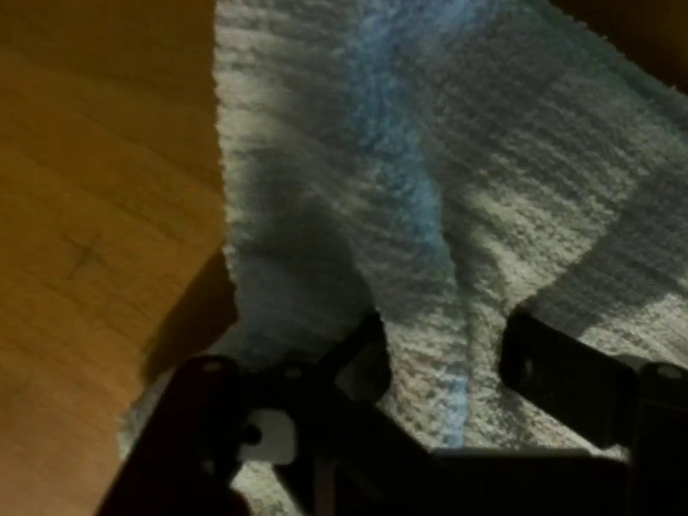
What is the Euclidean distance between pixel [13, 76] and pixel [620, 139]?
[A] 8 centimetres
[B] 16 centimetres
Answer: [B] 16 centimetres
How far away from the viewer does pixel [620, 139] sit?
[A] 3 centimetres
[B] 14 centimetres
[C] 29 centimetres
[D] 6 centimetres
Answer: [B] 14 centimetres
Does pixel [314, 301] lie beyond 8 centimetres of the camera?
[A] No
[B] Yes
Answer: [B] Yes
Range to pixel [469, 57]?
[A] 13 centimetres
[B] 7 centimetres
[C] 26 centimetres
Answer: [A] 13 centimetres
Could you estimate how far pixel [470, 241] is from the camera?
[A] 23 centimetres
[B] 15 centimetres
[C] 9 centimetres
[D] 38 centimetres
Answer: [B] 15 centimetres
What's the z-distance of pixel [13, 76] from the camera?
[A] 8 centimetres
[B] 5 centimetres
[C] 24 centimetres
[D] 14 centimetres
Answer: [D] 14 centimetres
